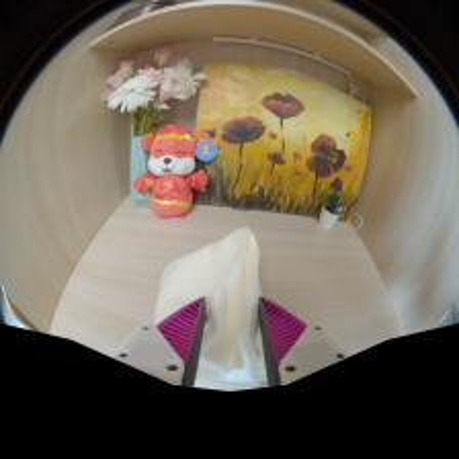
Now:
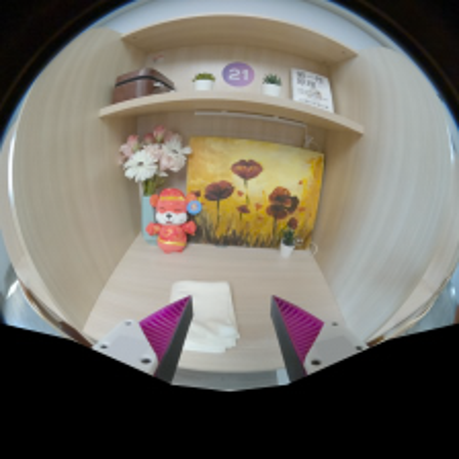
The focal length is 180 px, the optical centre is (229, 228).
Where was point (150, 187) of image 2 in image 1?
[144, 124]
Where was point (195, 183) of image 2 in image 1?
[209, 119]
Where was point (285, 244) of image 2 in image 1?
[329, 212]
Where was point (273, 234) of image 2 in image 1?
[313, 197]
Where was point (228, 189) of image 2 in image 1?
[257, 129]
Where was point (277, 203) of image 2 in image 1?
[321, 156]
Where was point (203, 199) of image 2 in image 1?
[220, 141]
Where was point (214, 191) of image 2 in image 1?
[236, 130]
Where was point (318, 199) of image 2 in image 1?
[366, 160]
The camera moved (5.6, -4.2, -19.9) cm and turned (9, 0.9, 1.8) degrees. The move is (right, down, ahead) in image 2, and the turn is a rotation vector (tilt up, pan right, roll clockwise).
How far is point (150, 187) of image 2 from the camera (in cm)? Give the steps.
Match in image 1: (144, 124)
Lens distortion: too large to triangulate
Depth ≈ 55.0 cm
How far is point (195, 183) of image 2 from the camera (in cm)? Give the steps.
Match in image 1: (209, 119)
Lens distortion: too large to triangulate
Depth ≈ 60.5 cm
